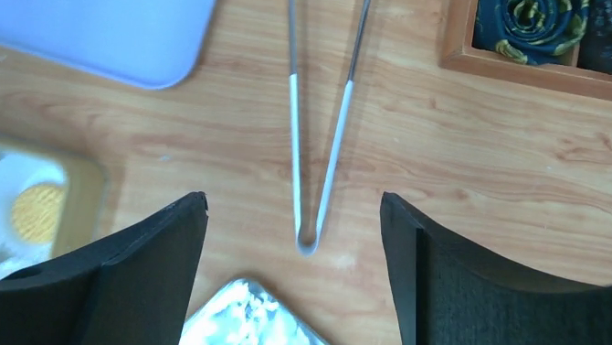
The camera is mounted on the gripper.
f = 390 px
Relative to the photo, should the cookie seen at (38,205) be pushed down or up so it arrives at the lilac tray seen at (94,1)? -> up
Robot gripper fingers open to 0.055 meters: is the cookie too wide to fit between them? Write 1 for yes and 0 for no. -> 0
